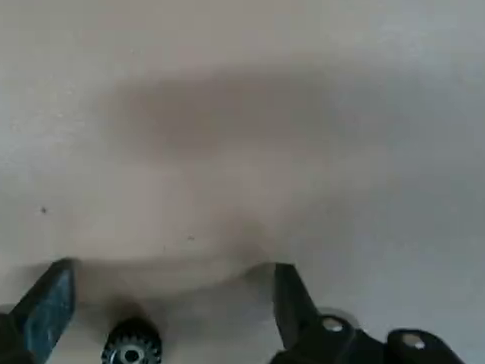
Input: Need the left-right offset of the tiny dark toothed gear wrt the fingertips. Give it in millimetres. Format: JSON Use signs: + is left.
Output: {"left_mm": 16}
